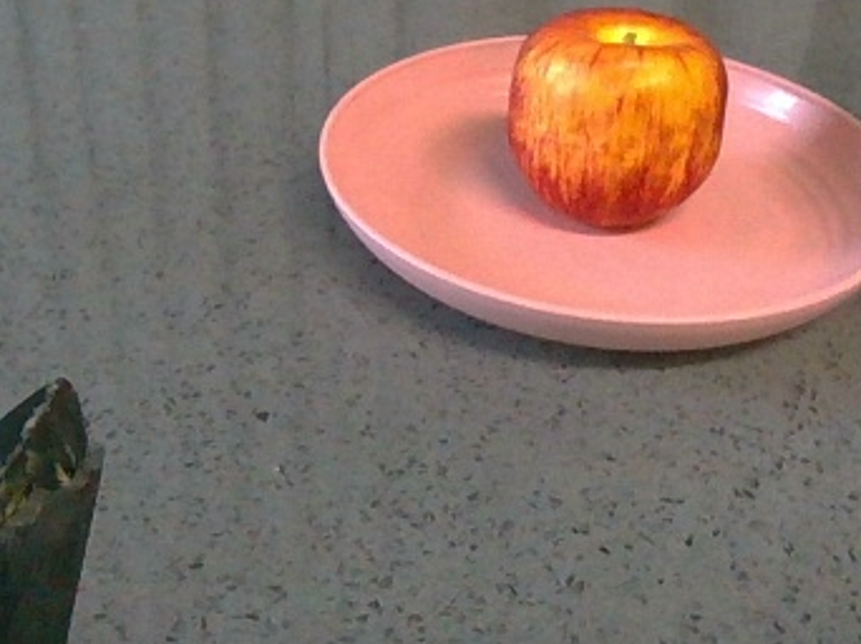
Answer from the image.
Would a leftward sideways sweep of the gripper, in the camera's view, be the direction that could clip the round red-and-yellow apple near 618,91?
no

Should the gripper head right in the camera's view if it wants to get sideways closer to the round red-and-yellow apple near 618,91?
yes

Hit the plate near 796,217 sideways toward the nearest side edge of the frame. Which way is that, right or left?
right

